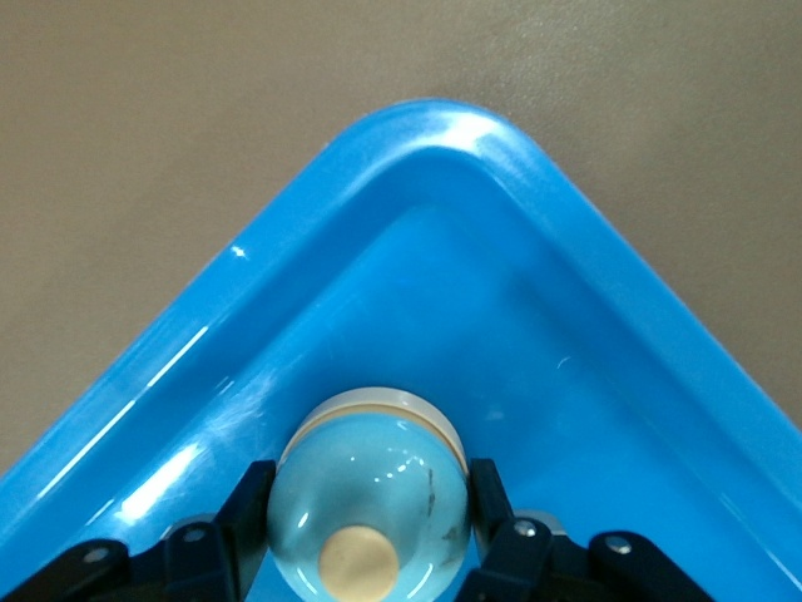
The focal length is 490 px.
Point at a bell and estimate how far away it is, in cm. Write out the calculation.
Position in the image: (370, 483)
Edge pixels: (271, 494), (468, 494)
Apparent size = 468 − 271 = 197 px
True size ≈ 5.3 cm
Distance from the camera = focal length × true size ÷ apparent size = 490 × 5.3 ÷ 197 = 13.2 cm
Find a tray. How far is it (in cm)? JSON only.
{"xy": [528, 226], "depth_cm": 13.0}
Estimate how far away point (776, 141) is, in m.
0.151
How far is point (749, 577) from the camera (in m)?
0.161
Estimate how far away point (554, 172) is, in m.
0.125
